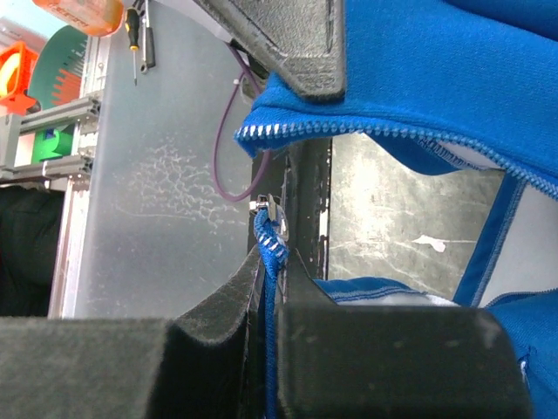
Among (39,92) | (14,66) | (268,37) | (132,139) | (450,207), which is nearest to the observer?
(268,37)

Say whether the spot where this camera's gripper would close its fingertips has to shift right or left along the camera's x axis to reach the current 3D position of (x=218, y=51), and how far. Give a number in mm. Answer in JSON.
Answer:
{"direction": "left", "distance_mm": 98}

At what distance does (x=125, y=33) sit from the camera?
763mm

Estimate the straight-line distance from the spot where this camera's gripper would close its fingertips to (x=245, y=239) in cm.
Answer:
38.4

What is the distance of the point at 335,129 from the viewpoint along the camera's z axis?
0.352ft

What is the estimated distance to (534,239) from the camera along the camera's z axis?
14.02 inches

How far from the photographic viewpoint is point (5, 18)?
79.10 inches

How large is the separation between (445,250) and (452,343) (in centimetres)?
40.2

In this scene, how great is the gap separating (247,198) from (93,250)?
1.149 ft

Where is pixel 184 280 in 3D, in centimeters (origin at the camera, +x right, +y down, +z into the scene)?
(-14.2, 10.7, 57.7)

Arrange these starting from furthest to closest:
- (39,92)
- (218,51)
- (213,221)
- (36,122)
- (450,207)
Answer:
1. (39,92)
2. (36,122)
3. (218,51)
4. (213,221)
5. (450,207)

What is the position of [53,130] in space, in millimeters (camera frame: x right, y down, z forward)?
(-486, -170, 827)

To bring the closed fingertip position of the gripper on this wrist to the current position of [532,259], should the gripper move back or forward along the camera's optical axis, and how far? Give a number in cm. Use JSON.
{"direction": "forward", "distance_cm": 20.5}

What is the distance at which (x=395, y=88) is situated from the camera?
0.371ft

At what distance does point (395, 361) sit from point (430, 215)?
1.352 feet

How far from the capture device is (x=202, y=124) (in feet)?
2.00

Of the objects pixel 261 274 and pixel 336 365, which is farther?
pixel 261 274

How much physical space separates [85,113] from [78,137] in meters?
0.06

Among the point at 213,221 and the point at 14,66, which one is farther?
the point at 14,66

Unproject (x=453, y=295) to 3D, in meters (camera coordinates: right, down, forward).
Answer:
(0.182, 0.089, 0.387)

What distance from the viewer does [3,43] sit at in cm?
221.3

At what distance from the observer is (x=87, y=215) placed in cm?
73.4

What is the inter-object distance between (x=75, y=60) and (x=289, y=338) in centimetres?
142.8

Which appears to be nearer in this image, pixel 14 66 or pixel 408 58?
pixel 408 58

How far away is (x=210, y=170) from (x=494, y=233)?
1.296 feet

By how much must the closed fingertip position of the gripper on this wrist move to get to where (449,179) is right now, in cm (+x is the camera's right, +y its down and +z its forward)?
(18.7, -5.1, 25.7)

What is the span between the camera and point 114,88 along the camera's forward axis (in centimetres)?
75.2
